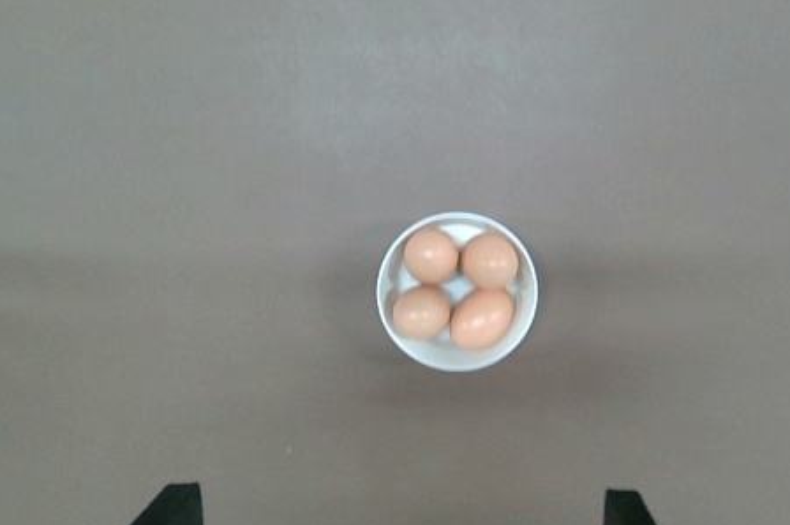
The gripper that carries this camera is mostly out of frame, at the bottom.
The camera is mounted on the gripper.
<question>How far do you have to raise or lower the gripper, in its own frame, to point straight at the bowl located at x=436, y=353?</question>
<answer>Move 2.2in down.</answer>
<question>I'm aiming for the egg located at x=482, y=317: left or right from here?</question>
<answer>Right, as far as I can tell.</answer>
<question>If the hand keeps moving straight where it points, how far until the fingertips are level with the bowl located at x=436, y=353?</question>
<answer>About 13.7in.</answer>
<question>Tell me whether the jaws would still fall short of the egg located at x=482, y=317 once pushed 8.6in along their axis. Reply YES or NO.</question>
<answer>YES.</answer>
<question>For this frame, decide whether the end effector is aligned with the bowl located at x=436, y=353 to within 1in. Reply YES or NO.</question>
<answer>NO.</answer>
